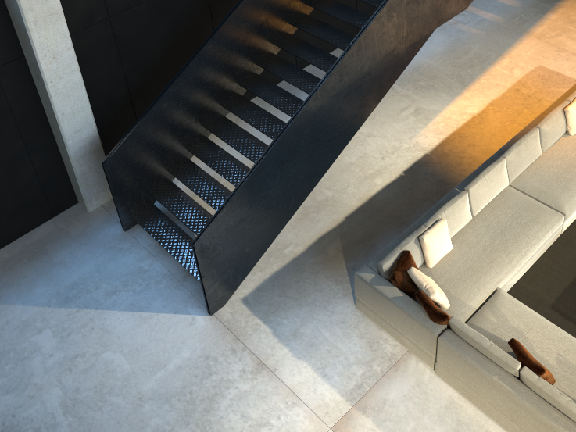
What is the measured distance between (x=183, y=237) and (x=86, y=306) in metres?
1.27

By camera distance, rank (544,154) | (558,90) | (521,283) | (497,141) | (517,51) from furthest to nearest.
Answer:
(517,51), (558,90), (497,141), (544,154), (521,283)

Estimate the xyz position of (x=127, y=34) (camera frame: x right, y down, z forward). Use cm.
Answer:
(-196, -217, 810)

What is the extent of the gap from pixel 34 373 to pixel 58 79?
9.89 feet

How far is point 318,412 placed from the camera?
22.4ft

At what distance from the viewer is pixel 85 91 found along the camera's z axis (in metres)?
7.74

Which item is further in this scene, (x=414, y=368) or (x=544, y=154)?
(x=544, y=154)

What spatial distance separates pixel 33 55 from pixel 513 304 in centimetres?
548

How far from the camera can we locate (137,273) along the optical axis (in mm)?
8124

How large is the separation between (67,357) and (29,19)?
347 cm

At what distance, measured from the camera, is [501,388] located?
617 centimetres

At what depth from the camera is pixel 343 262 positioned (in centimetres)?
798

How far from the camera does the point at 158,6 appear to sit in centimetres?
818

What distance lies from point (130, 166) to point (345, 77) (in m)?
2.75

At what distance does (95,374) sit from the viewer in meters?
7.29

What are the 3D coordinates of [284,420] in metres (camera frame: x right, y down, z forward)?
(-0.02, 1.84, 6.79)

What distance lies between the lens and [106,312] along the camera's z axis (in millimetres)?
7788

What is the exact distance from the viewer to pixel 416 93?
10007 millimetres

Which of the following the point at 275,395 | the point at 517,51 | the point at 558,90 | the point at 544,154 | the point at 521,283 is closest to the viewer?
the point at 275,395

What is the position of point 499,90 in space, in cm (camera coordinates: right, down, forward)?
(312, -183, 990)

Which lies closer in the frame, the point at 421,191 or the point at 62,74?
the point at 62,74

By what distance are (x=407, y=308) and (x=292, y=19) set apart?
4.03 m

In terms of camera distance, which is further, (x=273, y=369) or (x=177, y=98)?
(x=177, y=98)
